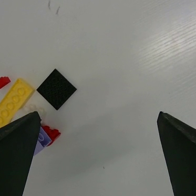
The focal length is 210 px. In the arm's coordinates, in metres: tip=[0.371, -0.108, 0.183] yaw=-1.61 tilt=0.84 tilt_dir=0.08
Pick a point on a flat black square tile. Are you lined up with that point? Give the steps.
Flat black square tile: pixel (57, 89)
Going straight down, the gripper lands at: (117, 98)
Offset right in the image ~ -0.096 m
Offset up in the image ~ 0.015 m
Image right, in the arm's axes = (cos(yaw), sin(yaw)) = (cos(-1.61), sin(-1.61)) = (-0.039, -0.999)
Image up, in the arm's axes = (-sin(yaw), cos(yaw)) = (0.999, -0.039)
Move = offset right * image right + offset up * image up = -0.096 * (-0.039, -0.999) + 0.015 * (0.999, -0.039) = (0.019, 0.095) m
Target = tip + move = (0.371, -0.108) + (0.019, 0.095) = (0.390, -0.013) m
Distance to move = sqrt(0.019**2 + 0.095**2) = 0.097 m
Lined up (within 0.02 m)? 0.097 >= 0.02, so no
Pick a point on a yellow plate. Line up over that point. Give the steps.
Yellow plate: pixel (11, 103)
Going straight down, the gripper lands at: (117, 98)
Offset right in the image ~ -0.172 m
Offset up in the image ~ -0.008 m
Image right, in the arm's axes = (cos(yaw), sin(yaw)) = (cos(-1.61), sin(-1.61)) = (-0.039, -0.999)
Image up, in the arm's axes = (-sin(yaw), cos(yaw)) = (0.999, -0.039)
Move = offset right * image right + offset up * image up = -0.172 * (-0.039, -0.999) + (-0.008) * (0.999, -0.039) = (-0.001, 0.172) m
Target = tip + move = (0.371, -0.108) + (-0.001, 0.172) = (0.370, 0.064) m
Distance to move = sqrt((-0.001)**2 + 0.172**2) = 0.172 m
Lined up before moving (within 0.02 m)? 0.172 >= 0.02, so no
